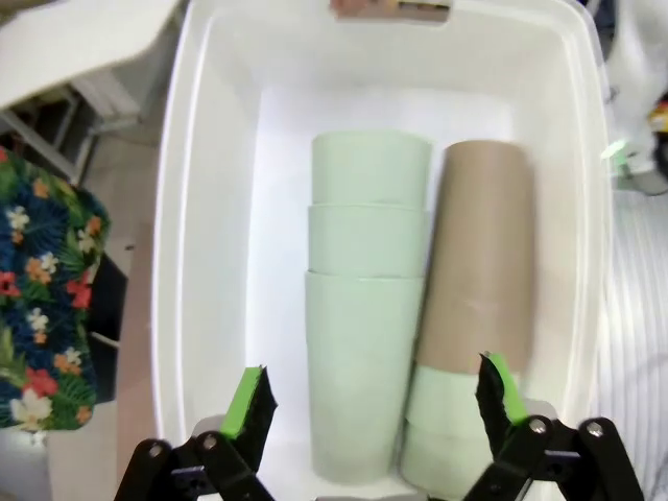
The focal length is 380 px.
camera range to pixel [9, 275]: 35.3cm
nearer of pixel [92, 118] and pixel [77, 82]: pixel [77, 82]
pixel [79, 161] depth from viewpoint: 174.3cm
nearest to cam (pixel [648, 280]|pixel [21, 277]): pixel [21, 277]
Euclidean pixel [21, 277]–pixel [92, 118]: 207.5cm
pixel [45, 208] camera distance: 40.6cm
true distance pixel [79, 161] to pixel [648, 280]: 243.4cm
